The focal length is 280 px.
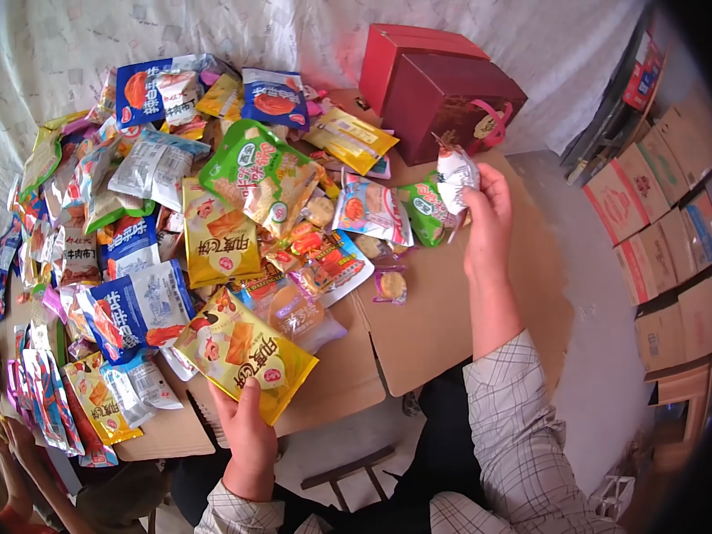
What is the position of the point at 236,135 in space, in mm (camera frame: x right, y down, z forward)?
(-166, -188, 331)

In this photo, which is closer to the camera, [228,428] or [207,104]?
[228,428]

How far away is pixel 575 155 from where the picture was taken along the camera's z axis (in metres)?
1.247

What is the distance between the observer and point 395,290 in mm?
401

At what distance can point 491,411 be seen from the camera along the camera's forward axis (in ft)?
0.913

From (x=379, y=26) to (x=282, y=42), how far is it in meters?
0.203

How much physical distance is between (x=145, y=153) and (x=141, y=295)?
0.191 meters

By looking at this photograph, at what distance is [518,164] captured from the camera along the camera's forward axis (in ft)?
4.127

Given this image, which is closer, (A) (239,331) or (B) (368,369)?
(A) (239,331)

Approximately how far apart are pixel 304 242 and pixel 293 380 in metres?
0.189

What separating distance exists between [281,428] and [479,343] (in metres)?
0.295

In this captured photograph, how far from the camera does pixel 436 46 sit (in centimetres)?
39.6

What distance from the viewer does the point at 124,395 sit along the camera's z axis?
0.249 metres

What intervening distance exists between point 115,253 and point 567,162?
2.136 metres

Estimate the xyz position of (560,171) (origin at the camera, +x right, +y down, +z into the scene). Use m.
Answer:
(1.324, -0.571, 1.301)

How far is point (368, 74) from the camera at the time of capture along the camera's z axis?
20.30 inches

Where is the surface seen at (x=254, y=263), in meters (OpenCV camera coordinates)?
(-0.141, -0.004, 0.364)

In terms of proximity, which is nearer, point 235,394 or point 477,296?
point 235,394

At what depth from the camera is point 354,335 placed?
1.273 feet

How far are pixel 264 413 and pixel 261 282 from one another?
18.0 centimetres

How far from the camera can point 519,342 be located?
0.278 meters
